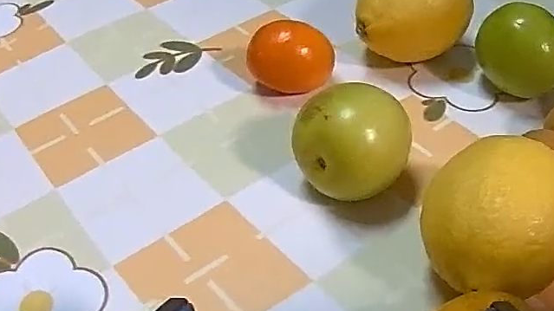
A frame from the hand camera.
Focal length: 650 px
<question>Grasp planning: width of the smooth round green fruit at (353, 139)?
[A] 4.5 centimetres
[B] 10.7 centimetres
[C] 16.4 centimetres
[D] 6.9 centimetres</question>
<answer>[A] 4.5 centimetres</answer>
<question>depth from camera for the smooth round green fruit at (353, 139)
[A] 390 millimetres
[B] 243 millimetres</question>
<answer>[B] 243 millimetres</answer>
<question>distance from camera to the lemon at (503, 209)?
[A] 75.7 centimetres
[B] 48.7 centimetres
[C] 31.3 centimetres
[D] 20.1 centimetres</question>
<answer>[D] 20.1 centimetres</answer>
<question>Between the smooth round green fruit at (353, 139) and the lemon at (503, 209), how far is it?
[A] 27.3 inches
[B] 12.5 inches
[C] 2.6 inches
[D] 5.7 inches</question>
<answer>[C] 2.6 inches</answer>
